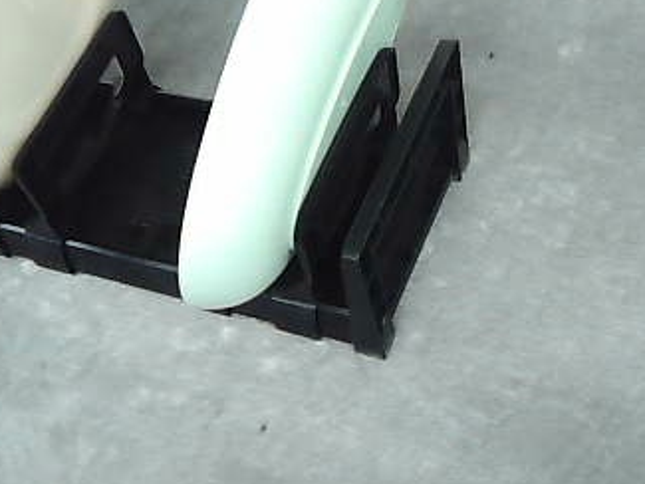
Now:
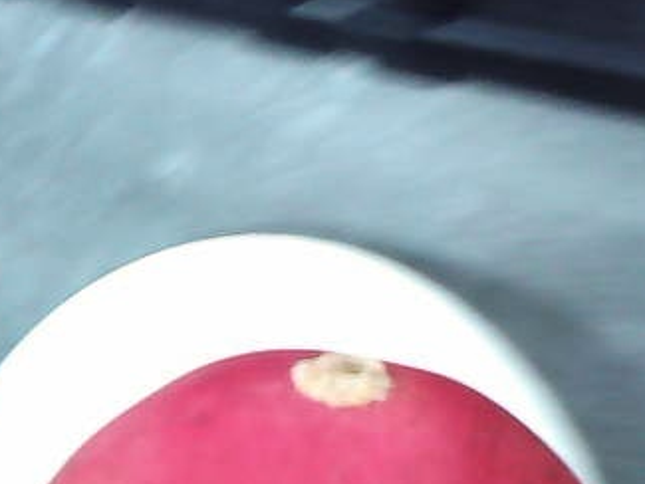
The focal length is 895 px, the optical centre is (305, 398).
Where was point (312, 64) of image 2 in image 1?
[7, 258]
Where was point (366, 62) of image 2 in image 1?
[35, 259]
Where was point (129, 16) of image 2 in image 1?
out of view
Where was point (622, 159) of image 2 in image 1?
[153, 310]
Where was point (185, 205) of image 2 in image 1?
out of view
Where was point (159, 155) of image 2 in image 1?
out of view
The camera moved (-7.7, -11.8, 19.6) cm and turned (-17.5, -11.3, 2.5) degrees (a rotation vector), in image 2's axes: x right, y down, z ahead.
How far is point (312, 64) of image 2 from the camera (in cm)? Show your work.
In image 1: (7, 258)
Lens distortion: small
With the camera's turn undone = (7, 258) rotated by (17.5, 11.3, -2.5) degrees = (163, -22)
Disparity in x = 163 - 312 = -149 px
Pixels from centre = 163 - 305 = -142 px
Depth = (focal length * move right - pixels from centre * move ahead) / disparity = (895 * (-7.7) - (-142) * 19.6) / (-149) = (-6891.5 - (-2783.2)) / (-149) = -4108.3 / (-149) = 27.6 cm
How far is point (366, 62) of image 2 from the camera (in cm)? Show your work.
In image 1: (35, 259)
Lens distortion: small
With the camera's turn undone = (35, 259) rotated by (17.5, 11.3, -2.5) degrees = (191, -24)
Disparity in x = 191 - 366 = -175 px
Pixels from centre = 191 - 305 = -114 px
Depth = (focal length * move right - pixels from centre * move ahead) / disparity = (895 * (-7.7) - (-114) * 19.6) / (-175) = (-6891.5 - (-2234.4)) / (-175) = -4657.1 / (-175) = 26.6 cm
